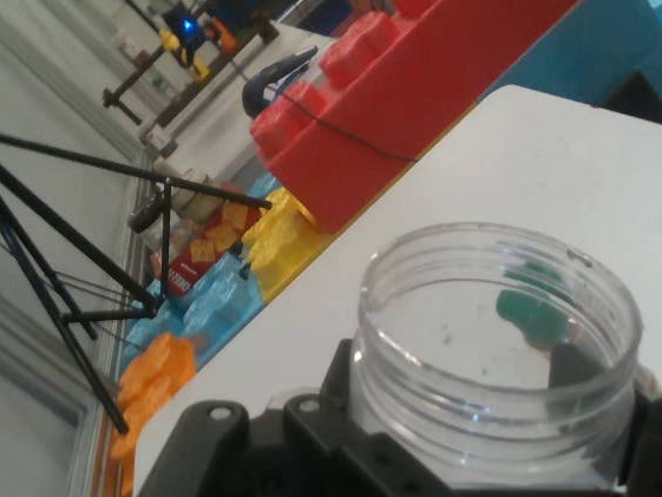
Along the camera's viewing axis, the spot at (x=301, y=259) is 104 centimeters out.
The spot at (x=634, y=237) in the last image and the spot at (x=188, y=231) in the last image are 83 centimeters apart.
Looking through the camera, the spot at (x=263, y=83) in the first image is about 144 centimeters away.
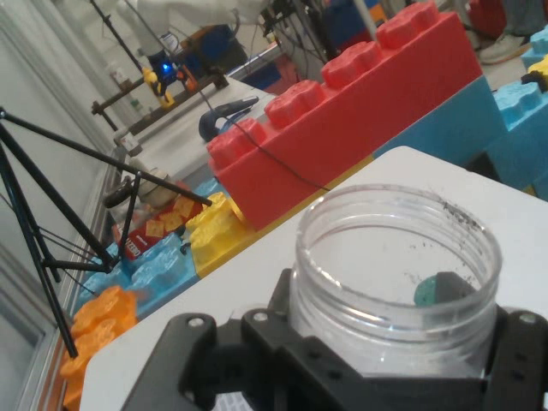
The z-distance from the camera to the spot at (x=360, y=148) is 102 centimeters.
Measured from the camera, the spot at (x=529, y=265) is 46 centimeters away.
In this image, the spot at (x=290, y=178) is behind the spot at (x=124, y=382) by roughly 35 centimeters.
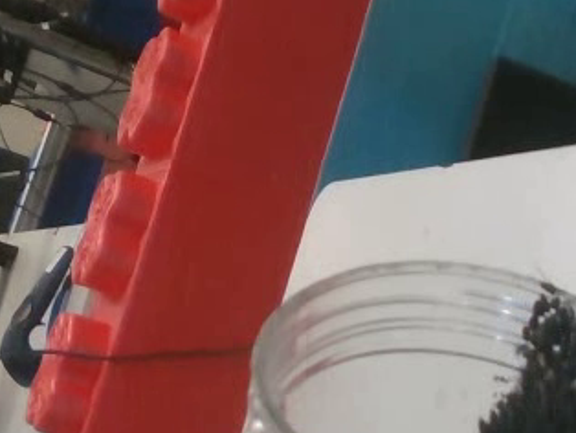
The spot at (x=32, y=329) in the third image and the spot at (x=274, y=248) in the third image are 55 centimeters apart.
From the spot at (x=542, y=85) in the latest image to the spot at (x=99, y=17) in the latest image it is 154 centimeters.
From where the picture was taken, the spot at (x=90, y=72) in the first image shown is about 283 centimeters away.
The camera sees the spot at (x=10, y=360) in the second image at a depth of 94 centimeters.
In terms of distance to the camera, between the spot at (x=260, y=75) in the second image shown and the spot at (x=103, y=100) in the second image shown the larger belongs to the spot at (x=103, y=100) in the second image shown.
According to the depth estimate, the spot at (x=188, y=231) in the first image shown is 119 centimeters from the camera.
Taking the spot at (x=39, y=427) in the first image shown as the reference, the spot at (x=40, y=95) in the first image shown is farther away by 117 centimeters.
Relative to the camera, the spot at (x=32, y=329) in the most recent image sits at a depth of 144 centimeters.
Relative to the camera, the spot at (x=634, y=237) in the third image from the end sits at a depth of 48 centimeters.
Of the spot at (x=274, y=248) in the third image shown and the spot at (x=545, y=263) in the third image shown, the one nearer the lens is the spot at (x=545, y=263) in the third image shown.
